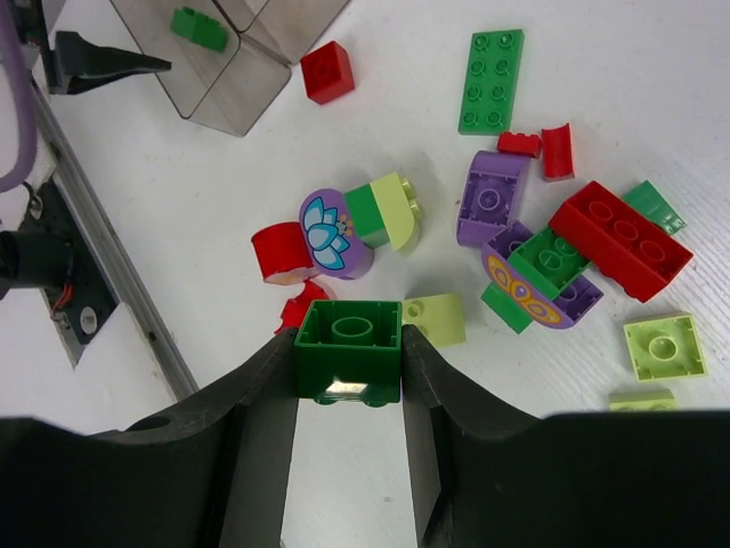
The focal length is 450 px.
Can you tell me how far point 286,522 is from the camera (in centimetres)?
37.8

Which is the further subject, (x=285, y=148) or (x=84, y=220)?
(x=84, y=220)

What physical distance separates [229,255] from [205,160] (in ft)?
0.305

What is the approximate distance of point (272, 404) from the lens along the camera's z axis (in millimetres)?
100

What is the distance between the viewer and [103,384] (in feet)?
1.629

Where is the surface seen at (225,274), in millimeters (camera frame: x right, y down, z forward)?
(-128, -2, 406)

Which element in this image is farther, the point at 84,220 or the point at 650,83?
the point at 84,220

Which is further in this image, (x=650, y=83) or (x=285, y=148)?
(x=285, y=148)

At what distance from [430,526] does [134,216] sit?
1.573 ft

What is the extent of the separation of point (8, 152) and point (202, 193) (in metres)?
0.364

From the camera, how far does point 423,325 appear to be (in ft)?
0.906

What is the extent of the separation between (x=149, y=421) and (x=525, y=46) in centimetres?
29.9

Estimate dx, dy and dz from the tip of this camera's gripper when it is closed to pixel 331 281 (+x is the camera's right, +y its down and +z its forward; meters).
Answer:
(-0.023, -0.016, 0.202)

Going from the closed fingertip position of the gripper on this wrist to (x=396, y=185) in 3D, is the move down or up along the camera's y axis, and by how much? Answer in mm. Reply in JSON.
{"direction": "up", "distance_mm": 77}

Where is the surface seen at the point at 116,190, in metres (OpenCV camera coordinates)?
(-0.270, -0.094, 0.481)

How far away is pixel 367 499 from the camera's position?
0.340m

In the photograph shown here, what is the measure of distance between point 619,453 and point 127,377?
0.529 meters

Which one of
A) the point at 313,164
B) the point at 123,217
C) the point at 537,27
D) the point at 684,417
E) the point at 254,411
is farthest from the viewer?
the point at 123,217

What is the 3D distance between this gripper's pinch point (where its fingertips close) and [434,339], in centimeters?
13.5

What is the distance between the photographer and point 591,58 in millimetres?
263

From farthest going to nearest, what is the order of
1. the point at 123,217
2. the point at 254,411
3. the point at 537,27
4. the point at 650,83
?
the point at 123,217 → the point at 537,27 → the point at 650,83 → the point at 254,411

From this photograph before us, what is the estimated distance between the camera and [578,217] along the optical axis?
0.758ft

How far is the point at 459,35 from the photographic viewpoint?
0.986 feet

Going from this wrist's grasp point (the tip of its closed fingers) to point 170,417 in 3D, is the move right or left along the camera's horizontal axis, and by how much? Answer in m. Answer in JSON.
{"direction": "left", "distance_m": 0.029}

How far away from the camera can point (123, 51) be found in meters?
0.304

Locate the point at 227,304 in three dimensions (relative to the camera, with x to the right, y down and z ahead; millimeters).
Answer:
(-126, 24, 406)
